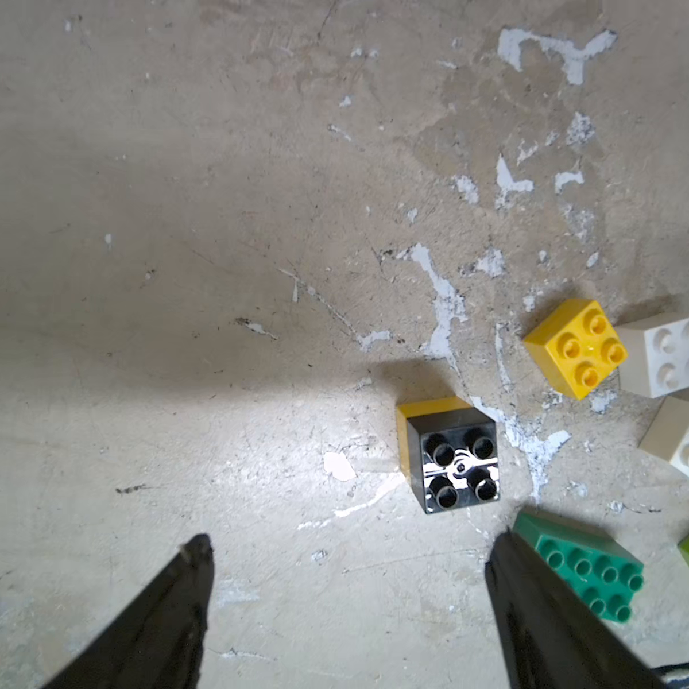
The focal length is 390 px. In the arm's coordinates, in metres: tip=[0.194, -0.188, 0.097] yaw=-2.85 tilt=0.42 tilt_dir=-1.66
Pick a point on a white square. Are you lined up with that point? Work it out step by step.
White square: at (688, 438)
Going straight down, the gripper lands at: (330, 436)
Offset right in the image ≈ 0.179 m
Offset up in the image ≈ -0.007 m
Image right, in the arm's axes = (cos(yaw), sin(yaw)) = (cos(-2.85), sin(-2.85)) = (-0.958, -0.287)
Image up, in the arm's axes = (-sin(yaw), cos(yaw)) = (0.287, -0.958)
Move = offset right × image right + offset up × image up = 0.179 × (-0.958, -0.287) + (-0.007) × (0.287, -0.958) = (-0.173, -0.045) m
New position = tip + move = (0.194, -0.188) + (-0.173, -0.045) = (0.021, -0.233) m
Distance to move = √((-0.173)² + (-0.045)²) = 0.179 m
Lined up (within 0.02 m)? 0.179 ≥ 0.02, so no
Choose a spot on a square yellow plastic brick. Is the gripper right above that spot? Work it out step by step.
Square yellow plastic brick: at (573, 345)
Going straight down, the gripper lands at: (330, 436)
Offset right in the image ≈ 0.110 m
Offset up in the image ≈ 0.040 m
Image right, in the arm's axes = (cos(yaw), sin(yaw)) = (cos(-2.85), sin(-2.85)) = (-0.958, -0.287)
Image up, in the arm's axes = (-sin(yaw), cos(yaw)) = (0.287, -0.958)
Move = offset right × image right + offset up × image up = 0.110 × (-0.958, -0.287) + 0.040 × (0.287, -0.958) = (-0.094, -0.070) m
New position = tip + move = (0.194, -0.188) + (-0.094, -0.070) = (0.100, -0.258) m
Distance to move = √((-0.094)² + (-0.070)²) = 0.117 m
Lined up (within 0.02 m)? 0.117 ≥ 0.02, so no
